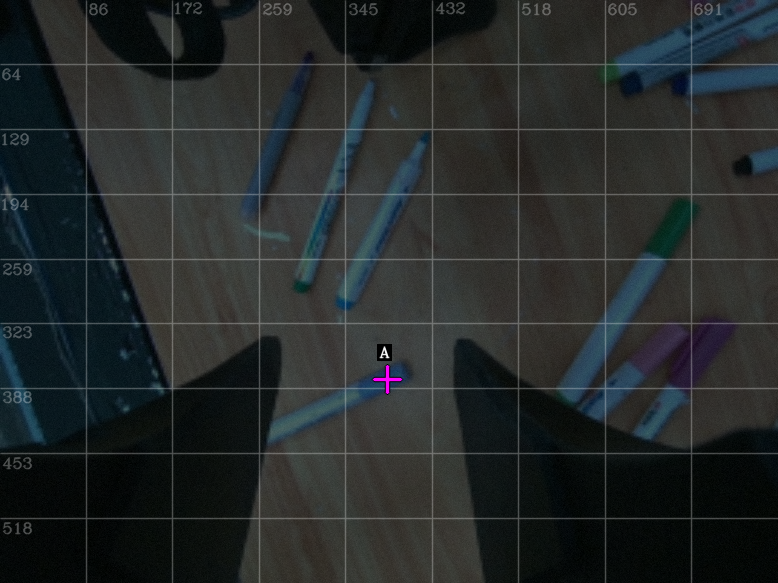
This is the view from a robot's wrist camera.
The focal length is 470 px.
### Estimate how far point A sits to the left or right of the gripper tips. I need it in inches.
That's 0.3 in to the right.

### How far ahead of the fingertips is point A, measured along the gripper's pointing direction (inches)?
Roughly 2.2 in.

